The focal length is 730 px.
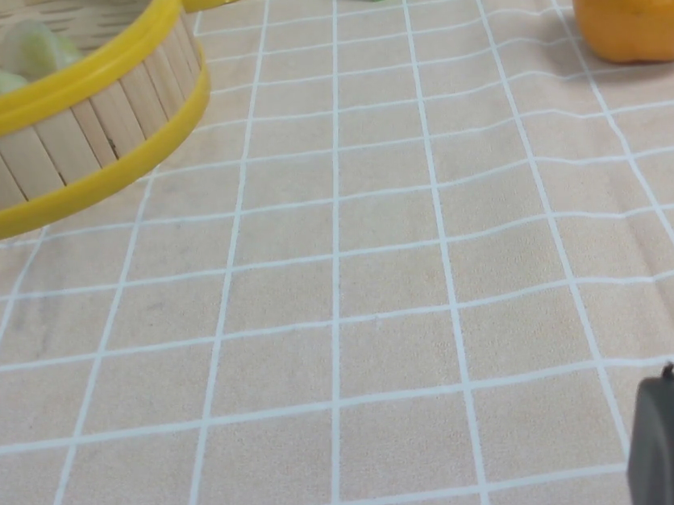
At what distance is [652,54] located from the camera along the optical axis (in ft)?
1.219

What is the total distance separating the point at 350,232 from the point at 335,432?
0.105 metres

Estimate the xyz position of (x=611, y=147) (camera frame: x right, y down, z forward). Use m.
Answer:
(0.131, -0.050, 0.340)

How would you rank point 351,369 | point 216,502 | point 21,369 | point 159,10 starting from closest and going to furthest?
point 216,502
point 351,369
point 21,369
point 159,10

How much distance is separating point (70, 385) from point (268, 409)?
84mm

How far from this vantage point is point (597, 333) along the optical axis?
266 mm

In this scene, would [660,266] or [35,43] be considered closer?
[660,266]

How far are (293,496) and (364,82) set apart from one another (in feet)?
0.839

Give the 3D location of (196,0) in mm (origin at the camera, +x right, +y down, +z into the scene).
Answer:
(-98, -177, 528)

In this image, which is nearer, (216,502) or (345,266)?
(216,502)

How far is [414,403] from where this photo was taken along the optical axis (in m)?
0.260

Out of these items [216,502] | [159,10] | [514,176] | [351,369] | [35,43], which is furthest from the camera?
[35,43]

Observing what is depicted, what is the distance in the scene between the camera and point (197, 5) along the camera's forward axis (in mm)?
530

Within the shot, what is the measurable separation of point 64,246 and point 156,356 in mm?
95

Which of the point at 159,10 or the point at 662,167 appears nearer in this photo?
the point at 662,167

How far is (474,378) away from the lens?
0.263 m

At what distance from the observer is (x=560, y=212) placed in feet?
1.035

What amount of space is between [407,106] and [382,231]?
0.327 ft

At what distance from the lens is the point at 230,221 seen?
35.4 centimetres

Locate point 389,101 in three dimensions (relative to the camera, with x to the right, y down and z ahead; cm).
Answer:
(2.9, -8.4, 40.5)

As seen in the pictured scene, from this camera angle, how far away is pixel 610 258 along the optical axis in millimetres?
291

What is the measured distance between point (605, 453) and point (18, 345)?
9.39 inches

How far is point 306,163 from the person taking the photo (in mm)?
377
